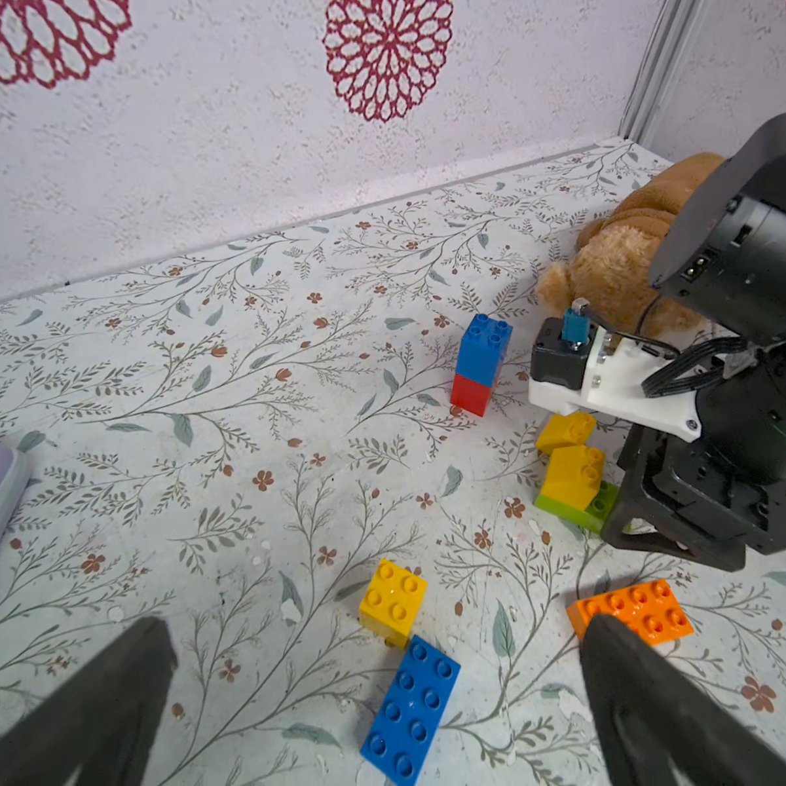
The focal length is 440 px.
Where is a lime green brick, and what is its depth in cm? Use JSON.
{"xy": [586, 514], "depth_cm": 31.2}
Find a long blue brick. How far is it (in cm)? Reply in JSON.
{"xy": [411, 709], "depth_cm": 24.4}
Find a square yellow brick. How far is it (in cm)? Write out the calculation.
Position in the image: (395, 602)
Edges: (366, 593), (417, 615)
Size in the image = √((417 − 366)² + (615 − 593)²) = 56 px
Real size ≈ 3.2 cm
Distance = focal length × real size / size in the image = 440 × 3.2 / 56 = 25.1 cm
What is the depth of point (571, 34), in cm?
60.8
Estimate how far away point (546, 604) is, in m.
0.295
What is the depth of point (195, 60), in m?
0.442
